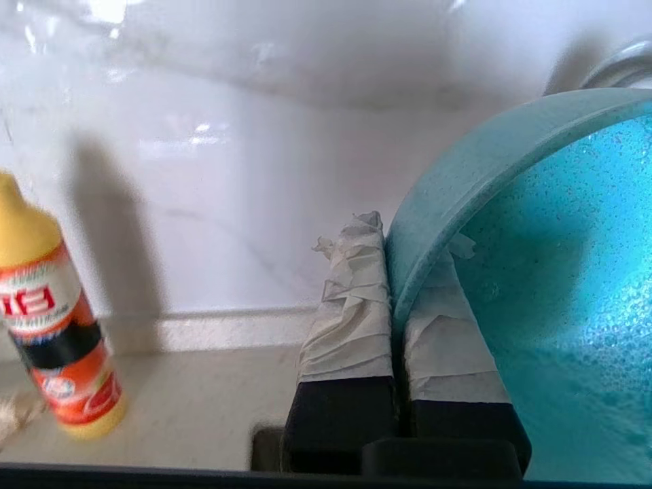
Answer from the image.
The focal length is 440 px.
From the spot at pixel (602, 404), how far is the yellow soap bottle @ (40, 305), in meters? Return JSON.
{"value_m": 0.349}

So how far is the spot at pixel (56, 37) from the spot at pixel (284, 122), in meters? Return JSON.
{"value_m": 0.185}

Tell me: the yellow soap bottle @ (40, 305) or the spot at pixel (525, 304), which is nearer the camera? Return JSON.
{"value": "spot at pixel (525, 304)"}

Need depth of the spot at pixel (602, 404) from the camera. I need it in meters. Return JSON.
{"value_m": 0.174}

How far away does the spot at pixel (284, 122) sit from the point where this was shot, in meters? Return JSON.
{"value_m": 0.390}

